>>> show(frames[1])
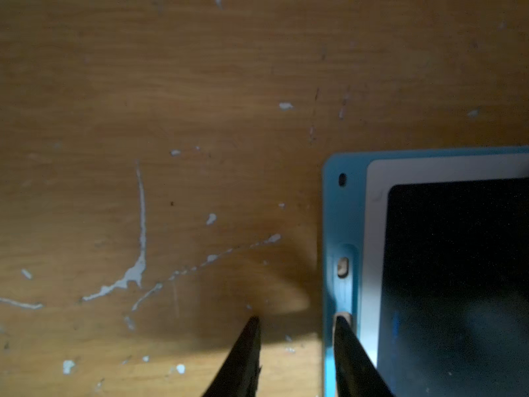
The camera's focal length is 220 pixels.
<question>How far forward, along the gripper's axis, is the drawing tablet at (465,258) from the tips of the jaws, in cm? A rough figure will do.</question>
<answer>1</answer>
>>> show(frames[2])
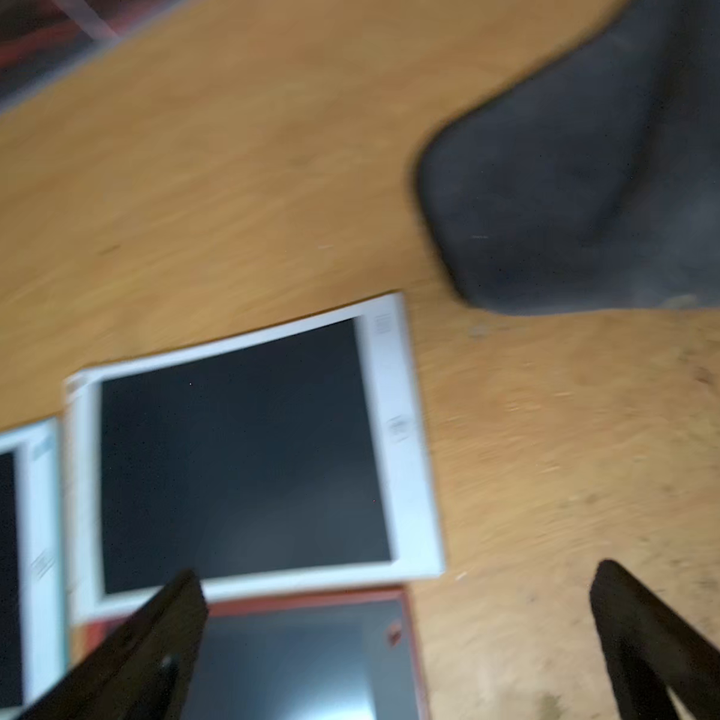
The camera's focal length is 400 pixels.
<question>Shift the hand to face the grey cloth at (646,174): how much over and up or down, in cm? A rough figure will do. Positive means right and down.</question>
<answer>[13, -7]</answer>
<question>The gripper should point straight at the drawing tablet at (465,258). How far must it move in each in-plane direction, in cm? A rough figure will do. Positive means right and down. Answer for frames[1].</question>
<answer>[7, -3]</answer>
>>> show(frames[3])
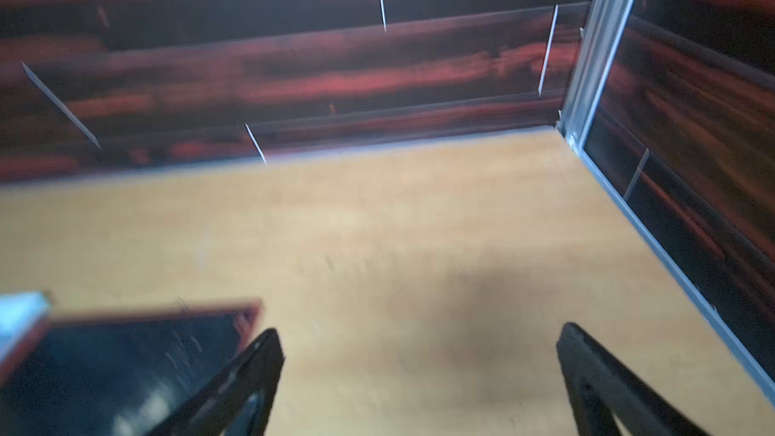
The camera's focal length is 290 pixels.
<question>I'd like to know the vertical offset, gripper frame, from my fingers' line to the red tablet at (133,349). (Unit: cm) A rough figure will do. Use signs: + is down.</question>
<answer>15</answer>
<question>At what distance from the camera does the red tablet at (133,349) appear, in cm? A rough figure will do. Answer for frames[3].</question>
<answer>25</answer>
